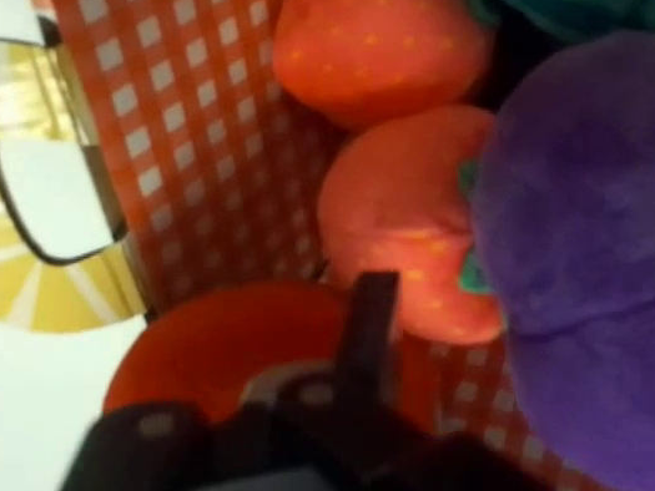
distance from camera to the checked box @ (164,31): 20 cm
distance from camera to pixel (411,128): 20 cm
distance from camera to pixel (298,273): 28 cm
distance from camera to pixel (317,312): 20 cm
distance from camera to pixel (381,25): 20 cm
